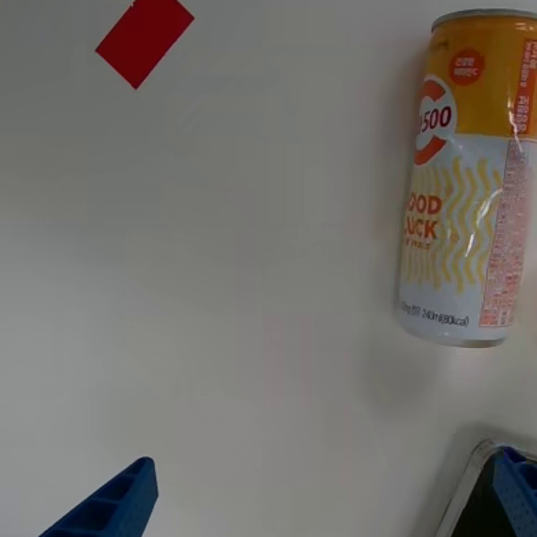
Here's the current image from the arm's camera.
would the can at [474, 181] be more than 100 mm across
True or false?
False
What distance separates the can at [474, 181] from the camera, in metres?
Approximately 0.214 m.
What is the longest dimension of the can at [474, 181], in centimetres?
Somewhere around 13.1 cm.
